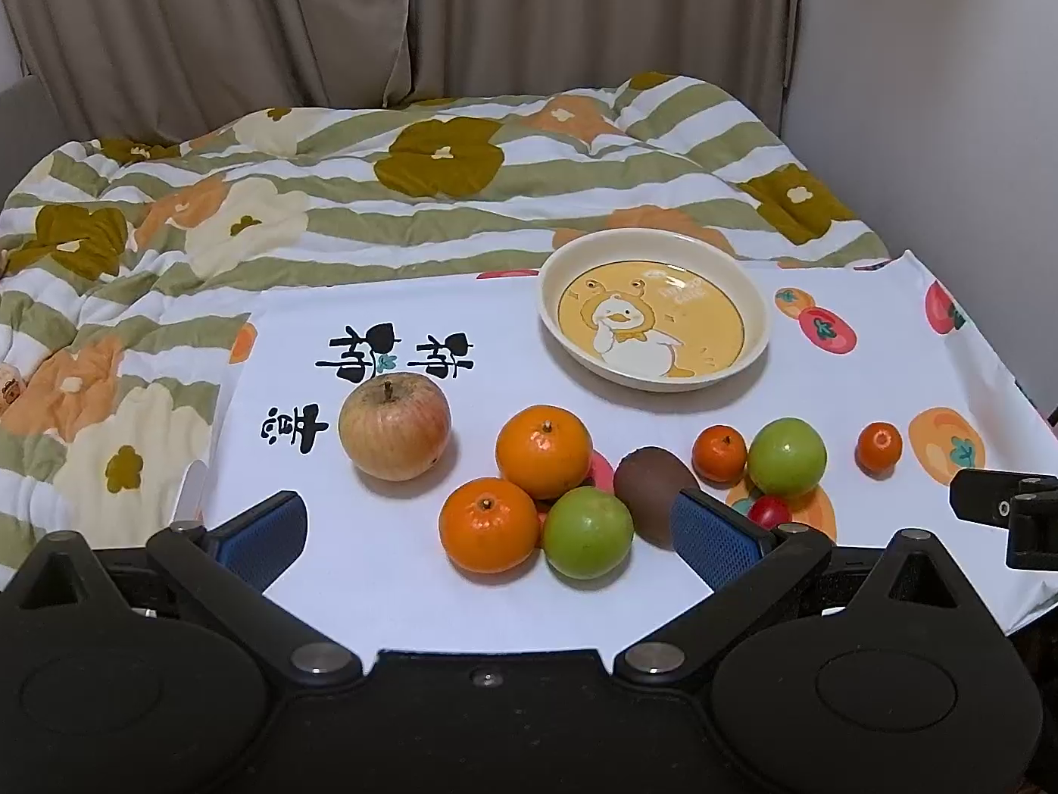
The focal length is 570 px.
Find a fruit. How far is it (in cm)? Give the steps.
Position in the image: (392, 427)
Edges: (341, 440), (450, 413)
Apparent size = sqrt((450 - 341)^2 + (440 - 413)^2) = 112 px
True size: about 7.2 cm
Distance = focal length * true size / apparent size = 570 * 7.2 / 112 = 36.6 cm
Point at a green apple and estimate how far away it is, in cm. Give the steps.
Position in the image: (591, 529)
Edges: (553, 566), (619, 501)
Apparent size = sqrt((619 - 553)^2 + (566 - 501)^2) = 93 px
True size: about 5.3 cm
Distance = focal length * true size / apparent size = 570 * 5.3 / 93 = 32.5 cm
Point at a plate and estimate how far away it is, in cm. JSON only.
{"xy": [657, 311], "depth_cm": 47.7}
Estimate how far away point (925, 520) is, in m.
0.315
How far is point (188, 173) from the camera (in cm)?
118.3
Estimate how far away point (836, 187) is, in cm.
118.8
